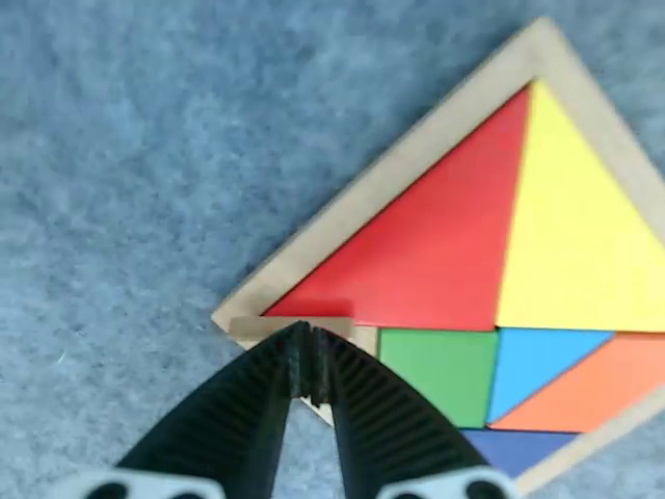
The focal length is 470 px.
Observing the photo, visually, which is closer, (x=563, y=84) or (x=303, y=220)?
(x=563, y=84)

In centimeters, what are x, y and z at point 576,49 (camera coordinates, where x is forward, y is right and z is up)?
(12.3, 6.0, 5.2)

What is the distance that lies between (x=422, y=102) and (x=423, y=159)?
0.02 m

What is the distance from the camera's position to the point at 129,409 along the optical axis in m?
0.16

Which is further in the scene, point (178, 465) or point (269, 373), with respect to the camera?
point (269, 373)

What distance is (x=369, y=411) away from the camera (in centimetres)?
9.4

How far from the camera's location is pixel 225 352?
151 mm

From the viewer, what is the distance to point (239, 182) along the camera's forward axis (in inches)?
5.24

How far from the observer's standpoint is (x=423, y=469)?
80 millimetres

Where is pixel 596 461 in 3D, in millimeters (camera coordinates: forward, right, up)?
(166, 89, -75)

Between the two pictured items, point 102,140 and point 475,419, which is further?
point 475,419

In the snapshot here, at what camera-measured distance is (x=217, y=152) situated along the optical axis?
5.13 inches

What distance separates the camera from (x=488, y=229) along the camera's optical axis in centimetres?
12.8

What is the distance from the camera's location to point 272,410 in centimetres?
9.7

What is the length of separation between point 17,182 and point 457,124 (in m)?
0.12

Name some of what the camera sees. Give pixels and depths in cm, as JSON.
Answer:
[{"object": "table", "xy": [126, 125], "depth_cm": 12.7}, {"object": "pale wood tray", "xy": [390, 180], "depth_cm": 12.4}, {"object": "red triangle", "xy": [426, 261], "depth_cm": 13.1}]

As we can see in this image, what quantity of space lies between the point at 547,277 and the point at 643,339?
0.04 m

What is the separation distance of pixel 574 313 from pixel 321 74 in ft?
0.32
